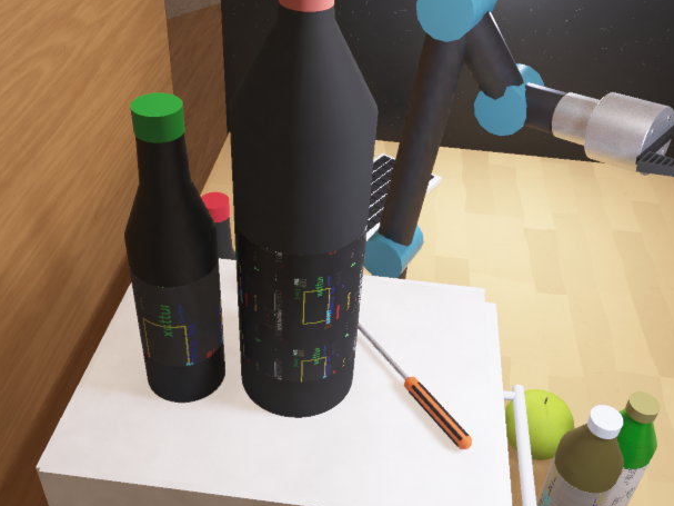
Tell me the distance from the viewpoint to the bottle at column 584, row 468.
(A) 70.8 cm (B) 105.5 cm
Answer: A
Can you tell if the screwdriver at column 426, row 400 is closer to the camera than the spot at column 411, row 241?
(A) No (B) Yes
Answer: B
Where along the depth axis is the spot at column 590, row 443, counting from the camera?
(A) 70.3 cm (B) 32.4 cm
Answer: A
